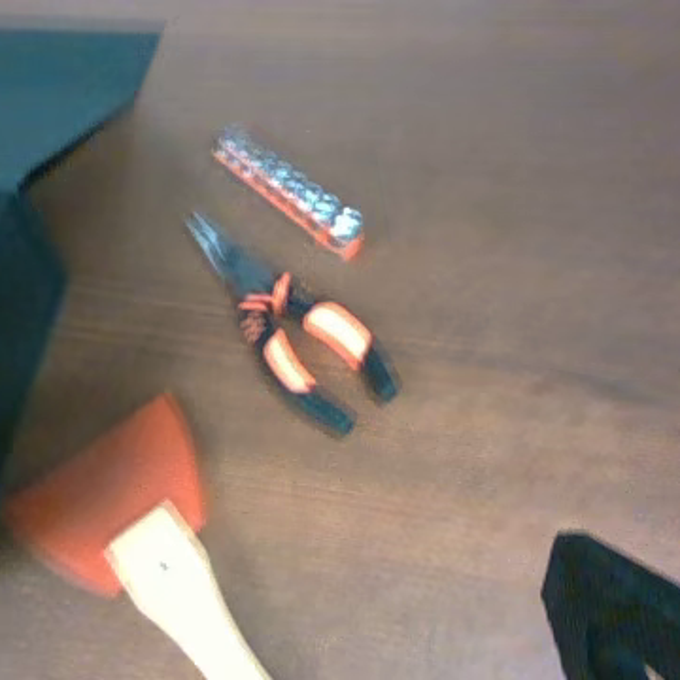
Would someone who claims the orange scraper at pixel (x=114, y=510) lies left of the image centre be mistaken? no
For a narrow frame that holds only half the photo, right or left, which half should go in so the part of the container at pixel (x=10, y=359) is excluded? right
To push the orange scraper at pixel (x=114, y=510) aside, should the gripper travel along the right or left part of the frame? left
